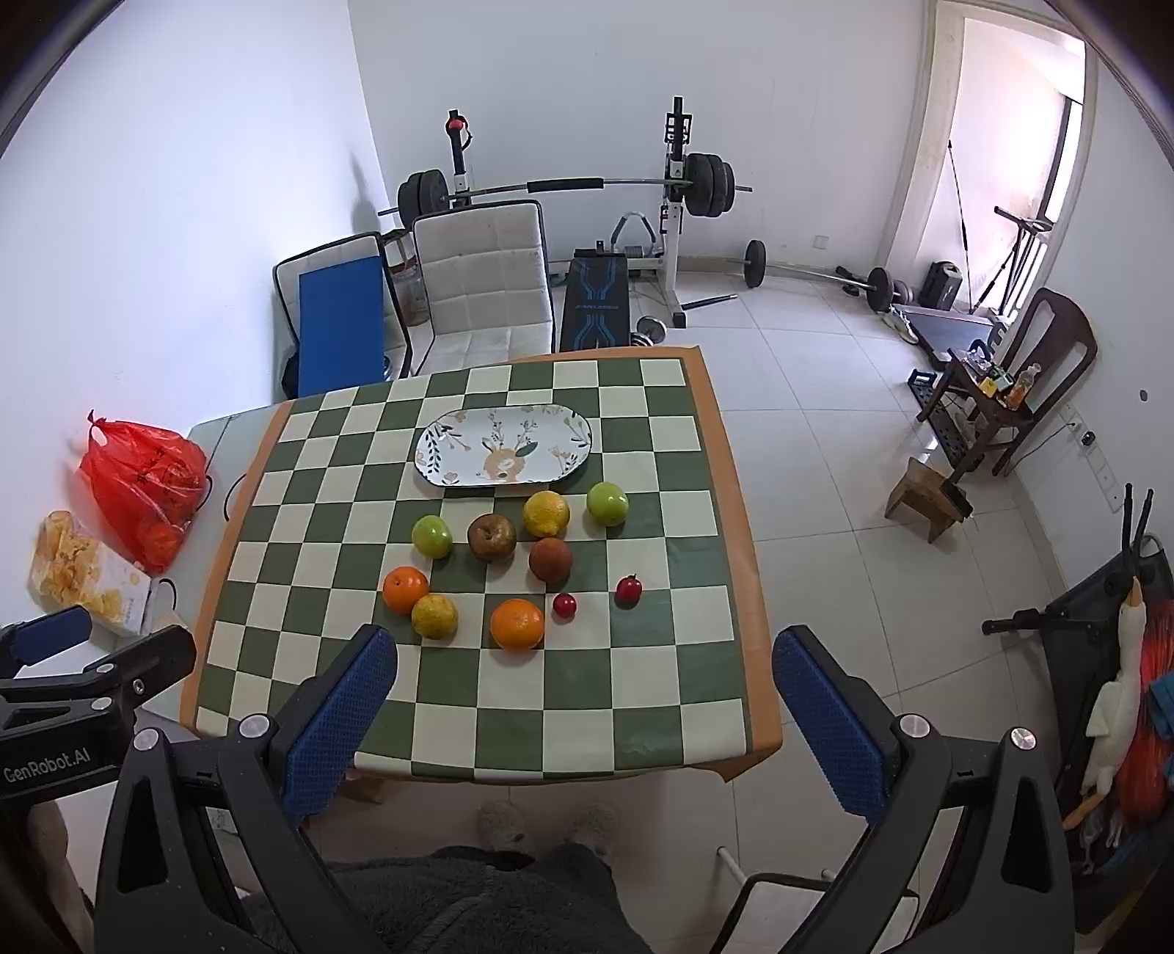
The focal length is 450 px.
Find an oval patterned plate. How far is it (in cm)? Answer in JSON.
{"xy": [519, 442], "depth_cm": 70.7}
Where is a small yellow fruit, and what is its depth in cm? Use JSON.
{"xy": [544, 514], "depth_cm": 57.5}
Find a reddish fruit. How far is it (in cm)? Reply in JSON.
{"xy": [629, 588], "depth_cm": 54.8}
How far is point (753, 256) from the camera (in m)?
2.17
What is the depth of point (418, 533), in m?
0.58
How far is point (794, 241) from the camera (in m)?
2.22
